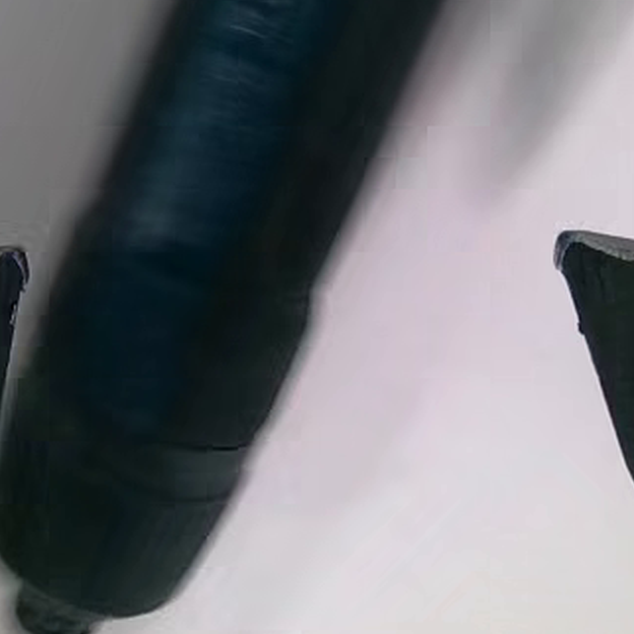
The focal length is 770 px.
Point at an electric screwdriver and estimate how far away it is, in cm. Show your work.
Position in the image: (156, 367)
Edge pixels: (127, 119), (345, 216)
Size in pixels = √((345 − 127)² + (216 − 119)²) = 239 px
True size ≈ 3.2 cm
Distance from the camera = focal length × true size ÷ size in pixels = 770 × 3.2 ÷ 239 = 10.3 cm
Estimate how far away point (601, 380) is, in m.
0.095
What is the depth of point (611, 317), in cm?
9.0
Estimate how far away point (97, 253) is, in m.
0.103
